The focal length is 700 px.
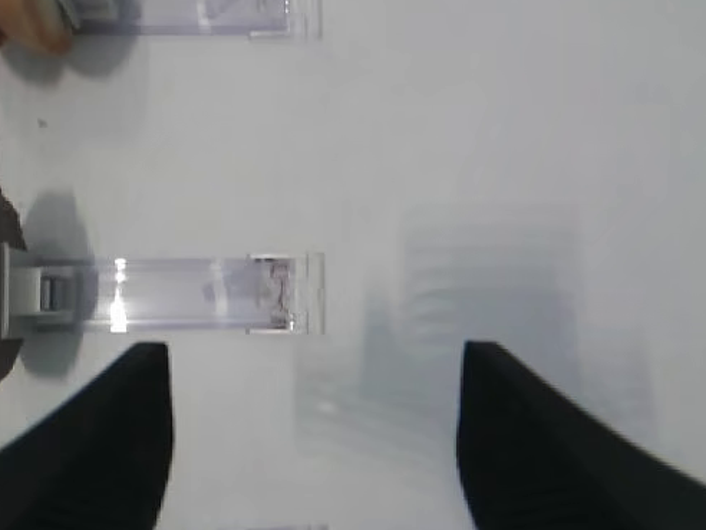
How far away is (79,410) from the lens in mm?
91

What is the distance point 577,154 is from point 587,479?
0.299 meters

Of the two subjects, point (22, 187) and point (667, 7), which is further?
point (667, 7)

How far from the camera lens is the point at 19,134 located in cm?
33.6

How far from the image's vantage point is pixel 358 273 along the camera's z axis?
34.1 cm

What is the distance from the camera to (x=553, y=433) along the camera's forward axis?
8.9 centimetres

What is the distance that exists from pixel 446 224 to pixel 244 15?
0.146 meters

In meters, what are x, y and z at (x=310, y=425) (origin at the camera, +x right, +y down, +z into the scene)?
(-0.020, 0.076, 0.334)

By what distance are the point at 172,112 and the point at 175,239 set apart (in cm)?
6.3

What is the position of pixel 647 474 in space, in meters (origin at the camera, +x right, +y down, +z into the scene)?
(0.032, 0.023, 0.081)

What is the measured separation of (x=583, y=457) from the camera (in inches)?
3.29

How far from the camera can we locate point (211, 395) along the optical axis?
0.332m

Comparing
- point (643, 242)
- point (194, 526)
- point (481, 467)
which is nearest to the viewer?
point (481, 467)

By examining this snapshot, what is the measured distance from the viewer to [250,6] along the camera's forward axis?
0.349 m

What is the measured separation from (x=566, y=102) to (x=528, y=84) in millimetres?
21

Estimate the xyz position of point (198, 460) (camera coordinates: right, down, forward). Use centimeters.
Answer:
(-7.2, 9.1, 32.9)

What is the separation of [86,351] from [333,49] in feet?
0.625

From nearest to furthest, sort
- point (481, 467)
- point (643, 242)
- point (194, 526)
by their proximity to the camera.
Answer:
point (481, 467)
point (194, 526)
point (643, 242)

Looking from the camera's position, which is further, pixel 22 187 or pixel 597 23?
pixel 597 23

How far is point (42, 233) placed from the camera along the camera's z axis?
332mm

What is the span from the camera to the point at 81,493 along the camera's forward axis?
0.079m

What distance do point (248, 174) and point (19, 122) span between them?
0.379ft

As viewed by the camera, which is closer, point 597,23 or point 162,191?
point 162,191
